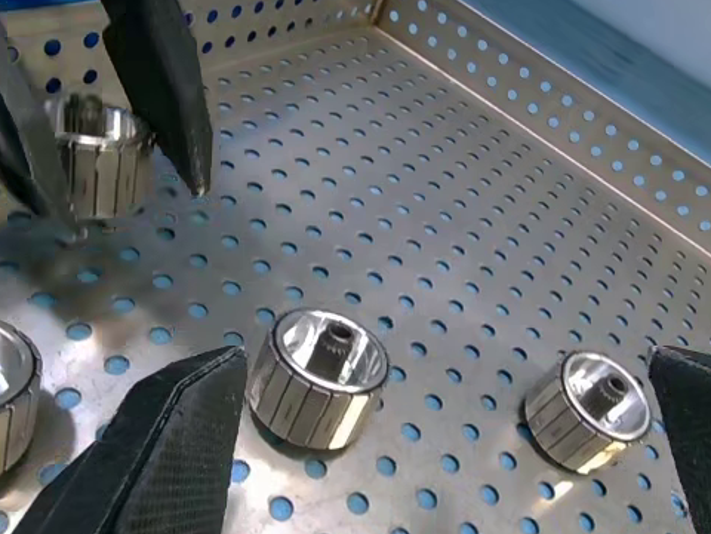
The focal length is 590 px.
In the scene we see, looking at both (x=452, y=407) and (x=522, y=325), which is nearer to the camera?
(x=452, y=407)

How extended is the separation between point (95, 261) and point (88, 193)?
45 millimetres

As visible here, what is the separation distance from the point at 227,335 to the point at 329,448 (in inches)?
1.89

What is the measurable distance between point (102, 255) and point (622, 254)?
24.7cm

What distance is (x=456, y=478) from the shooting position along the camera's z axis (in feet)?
0.569

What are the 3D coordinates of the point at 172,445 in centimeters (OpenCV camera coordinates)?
(-2.2, 2.2, 7.0)

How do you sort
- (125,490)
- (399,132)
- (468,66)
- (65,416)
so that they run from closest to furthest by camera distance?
(125,490), (65,416), (399,132), (468,66)

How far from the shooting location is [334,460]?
164 mm

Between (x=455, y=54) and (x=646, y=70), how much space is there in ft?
0.753

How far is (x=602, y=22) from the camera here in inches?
21.14

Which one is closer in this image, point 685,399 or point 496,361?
point 685,399

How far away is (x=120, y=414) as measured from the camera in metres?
0.072

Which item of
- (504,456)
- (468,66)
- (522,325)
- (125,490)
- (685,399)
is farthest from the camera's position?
(468,66)

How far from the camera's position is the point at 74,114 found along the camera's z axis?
0.506 feet

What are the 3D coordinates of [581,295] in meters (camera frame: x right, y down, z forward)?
(0.104, 0.014, 0.261)

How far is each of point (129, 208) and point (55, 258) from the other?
0.137 feet

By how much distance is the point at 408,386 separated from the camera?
19.2 cm

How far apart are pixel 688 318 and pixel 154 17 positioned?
0.865 feet

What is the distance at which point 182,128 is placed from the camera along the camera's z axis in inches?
6.18

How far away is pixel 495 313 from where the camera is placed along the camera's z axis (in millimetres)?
232

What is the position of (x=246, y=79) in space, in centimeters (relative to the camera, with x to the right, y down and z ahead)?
(-5.2, -9.0, 28.8)

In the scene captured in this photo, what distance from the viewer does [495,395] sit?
0.202 m
